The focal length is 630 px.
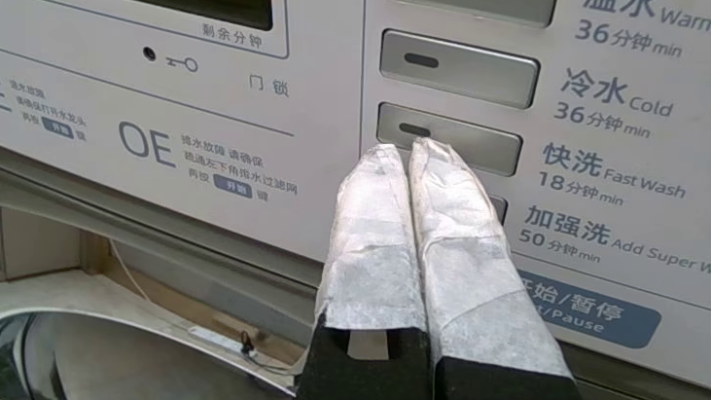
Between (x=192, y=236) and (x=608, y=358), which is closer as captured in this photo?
(x=608, y=358)

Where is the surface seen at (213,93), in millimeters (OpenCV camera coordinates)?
(-34, -25, 150)

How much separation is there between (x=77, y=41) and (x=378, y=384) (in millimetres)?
124

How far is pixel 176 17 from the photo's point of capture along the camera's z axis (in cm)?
14.0

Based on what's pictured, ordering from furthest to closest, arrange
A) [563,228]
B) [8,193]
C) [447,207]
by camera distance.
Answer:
[8,193] > [563,228] > [447,207]

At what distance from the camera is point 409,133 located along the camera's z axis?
0.14 meters

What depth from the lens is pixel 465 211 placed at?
0.11 m

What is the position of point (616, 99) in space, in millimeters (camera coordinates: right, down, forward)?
(48, -19, 116)

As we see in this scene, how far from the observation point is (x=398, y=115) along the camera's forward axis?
5.34 inches

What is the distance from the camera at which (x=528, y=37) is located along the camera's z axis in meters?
0.12

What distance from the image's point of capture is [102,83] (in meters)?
0.16

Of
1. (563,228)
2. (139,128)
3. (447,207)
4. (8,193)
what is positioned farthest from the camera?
(8,193)

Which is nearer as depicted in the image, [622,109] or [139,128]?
[622,109]

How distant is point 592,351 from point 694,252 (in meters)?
0.04

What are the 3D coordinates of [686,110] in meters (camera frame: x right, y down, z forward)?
(0.059, -0.016, 0.111)

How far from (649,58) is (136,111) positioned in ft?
0.40

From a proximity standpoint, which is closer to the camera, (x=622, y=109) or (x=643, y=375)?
(x=622, y=109)

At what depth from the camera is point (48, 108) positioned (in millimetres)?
177

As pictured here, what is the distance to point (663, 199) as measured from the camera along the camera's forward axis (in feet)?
0.40

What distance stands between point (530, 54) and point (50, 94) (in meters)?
0.13

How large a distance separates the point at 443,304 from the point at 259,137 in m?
0.08

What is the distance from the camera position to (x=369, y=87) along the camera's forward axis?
0.440ft
